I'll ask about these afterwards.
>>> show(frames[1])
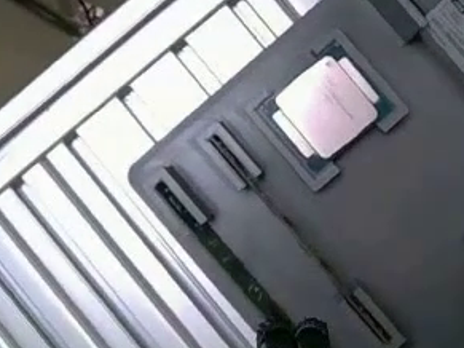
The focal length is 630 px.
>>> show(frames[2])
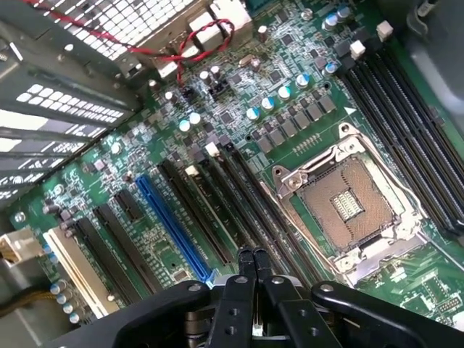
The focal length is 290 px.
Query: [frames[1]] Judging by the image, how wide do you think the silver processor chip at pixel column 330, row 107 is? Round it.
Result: Around 5 cm across.
